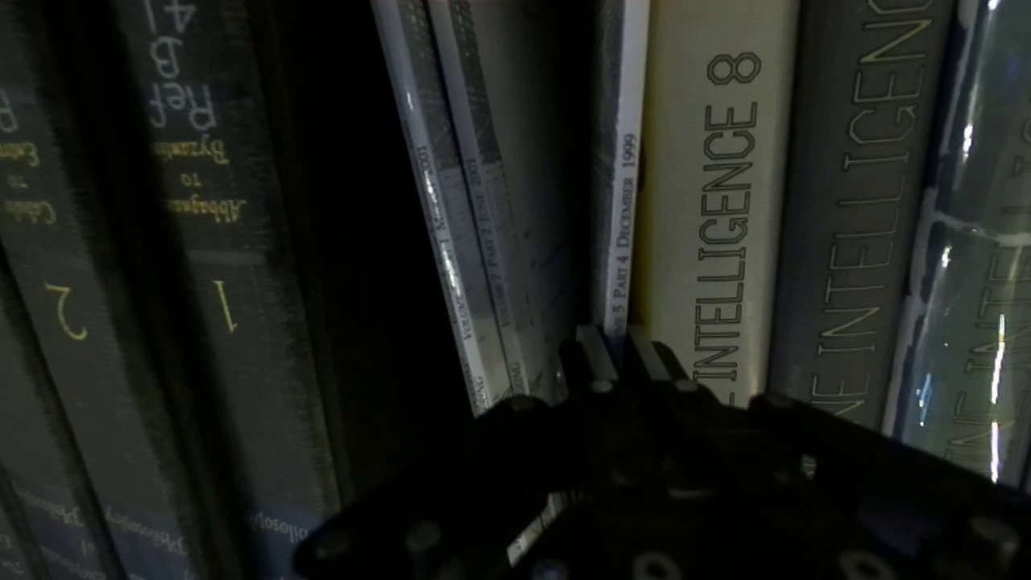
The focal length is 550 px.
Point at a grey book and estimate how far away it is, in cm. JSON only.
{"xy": [858, 202], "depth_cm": 16.5}
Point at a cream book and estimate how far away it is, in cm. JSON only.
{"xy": [721, 202], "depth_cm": 16.9}
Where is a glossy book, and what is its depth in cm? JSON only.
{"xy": [966, 322], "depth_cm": 16.7}
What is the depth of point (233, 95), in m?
0.129
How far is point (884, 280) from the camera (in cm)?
17.4
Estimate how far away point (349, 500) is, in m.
0.176
